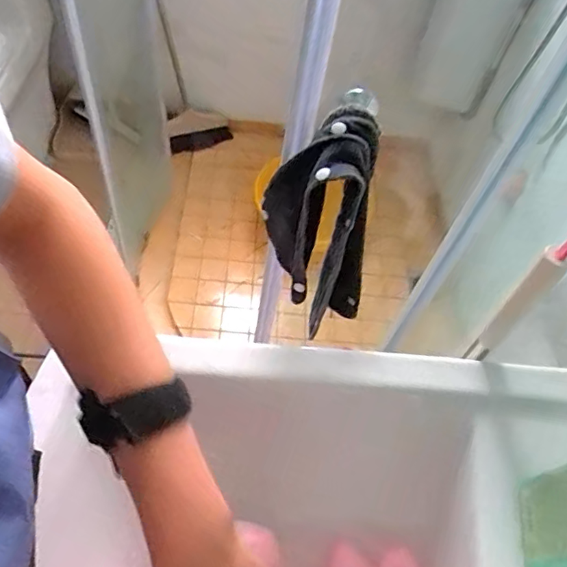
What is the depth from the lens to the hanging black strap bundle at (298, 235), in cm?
54.3
